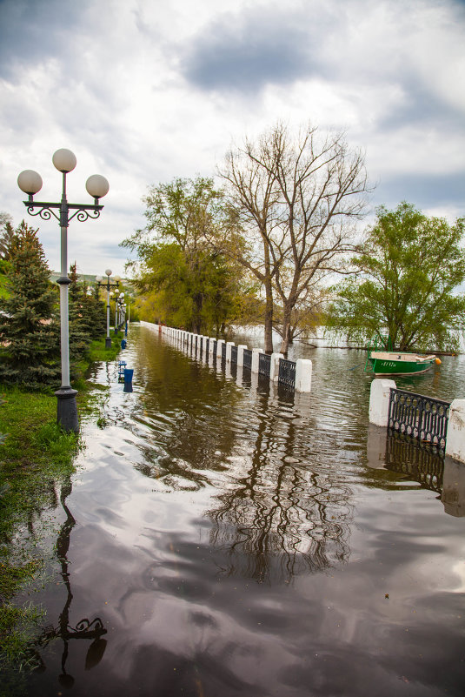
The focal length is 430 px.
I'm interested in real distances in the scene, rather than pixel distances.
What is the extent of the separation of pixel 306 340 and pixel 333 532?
6263 cm

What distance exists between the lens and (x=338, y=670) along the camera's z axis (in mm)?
2848

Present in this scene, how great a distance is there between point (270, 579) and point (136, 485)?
265 cm

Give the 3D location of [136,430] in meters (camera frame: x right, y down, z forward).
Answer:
(-2.01, 1.70, 8.88)

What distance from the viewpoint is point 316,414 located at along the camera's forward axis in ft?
37.8

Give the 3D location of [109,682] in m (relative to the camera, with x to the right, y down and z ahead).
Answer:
(-0.77, 2.10, 2.68)

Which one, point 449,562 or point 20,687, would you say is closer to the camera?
point 20,687

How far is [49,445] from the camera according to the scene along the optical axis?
7.11 m

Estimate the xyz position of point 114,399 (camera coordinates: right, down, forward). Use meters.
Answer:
(-3.31, 1.44, 11.94)

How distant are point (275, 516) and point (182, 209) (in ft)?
139

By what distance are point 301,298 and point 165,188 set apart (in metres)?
22.4

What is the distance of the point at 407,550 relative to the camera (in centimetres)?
447

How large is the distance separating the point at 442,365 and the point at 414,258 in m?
10.1

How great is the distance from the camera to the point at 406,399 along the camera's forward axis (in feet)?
32.4

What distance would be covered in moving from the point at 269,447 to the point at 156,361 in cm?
1617

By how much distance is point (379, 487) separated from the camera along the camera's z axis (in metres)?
6.24

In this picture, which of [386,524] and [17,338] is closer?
[386,524]

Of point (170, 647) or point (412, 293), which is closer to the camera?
point (170, 647)

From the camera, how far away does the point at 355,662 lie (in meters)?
2.92

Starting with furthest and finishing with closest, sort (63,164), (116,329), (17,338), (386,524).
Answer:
1. (116,329)
2. (17,338)
3. (63,164)
4. (386,524)

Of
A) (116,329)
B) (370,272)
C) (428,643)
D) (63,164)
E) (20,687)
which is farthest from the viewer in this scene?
(116,329)

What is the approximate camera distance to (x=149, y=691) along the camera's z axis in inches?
104

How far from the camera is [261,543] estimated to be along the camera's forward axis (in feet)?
14.6
